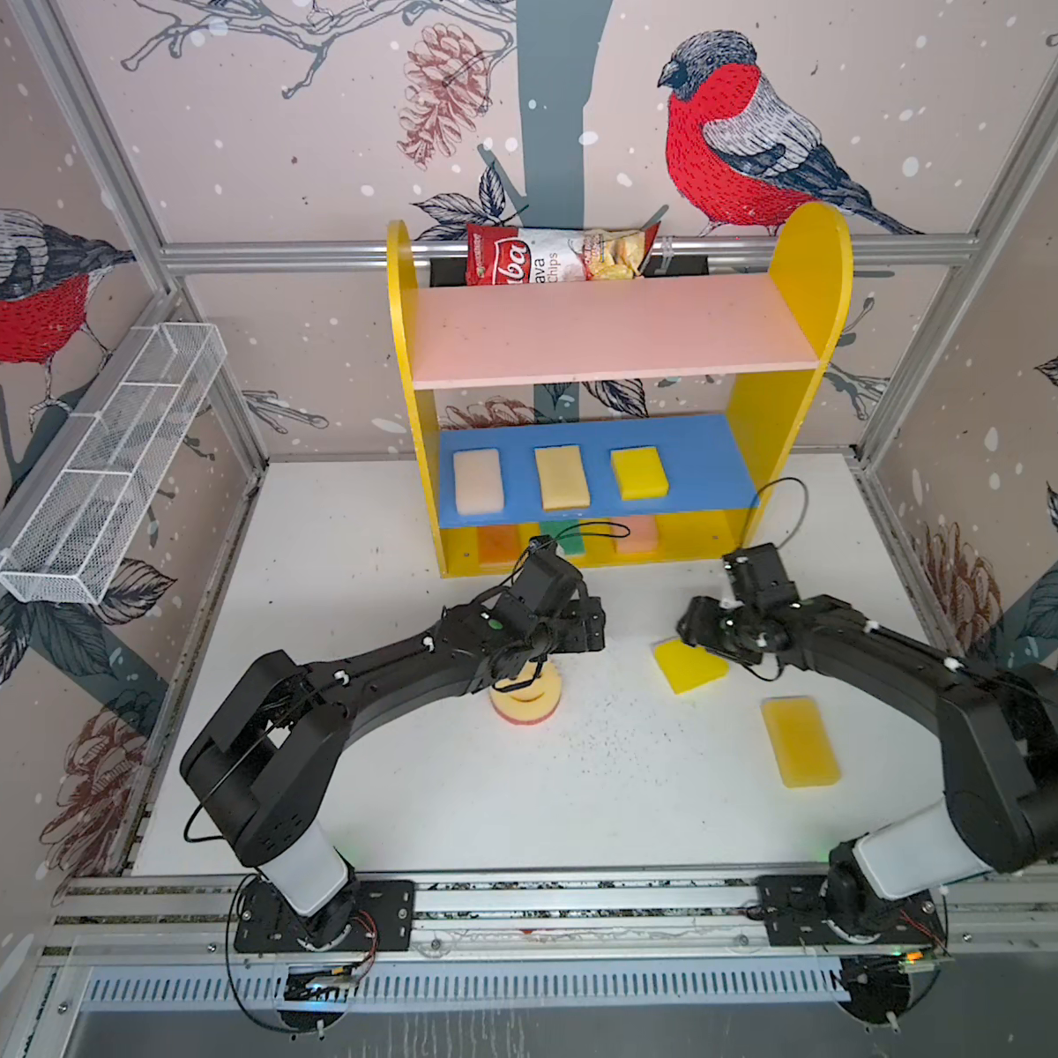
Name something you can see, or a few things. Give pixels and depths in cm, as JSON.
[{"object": "pale yellow sponge", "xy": [564, 483], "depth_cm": 98.0}, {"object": "yellow rectangular sponge", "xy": [801, 744], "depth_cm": 87.1}, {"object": "small yellow square sponge", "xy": [640, 472], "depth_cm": 99.5}, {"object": "white wire mesh basket", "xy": [82, 532], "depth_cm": 72.5}, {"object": "red cassava chips bag", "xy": [495, 254], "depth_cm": 87.9}]
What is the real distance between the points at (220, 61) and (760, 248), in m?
0.75
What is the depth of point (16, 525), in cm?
66.6
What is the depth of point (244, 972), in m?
0.72
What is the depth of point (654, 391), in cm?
118.0
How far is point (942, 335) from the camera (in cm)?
104.7
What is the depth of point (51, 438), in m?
0.75
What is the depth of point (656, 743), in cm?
88.0
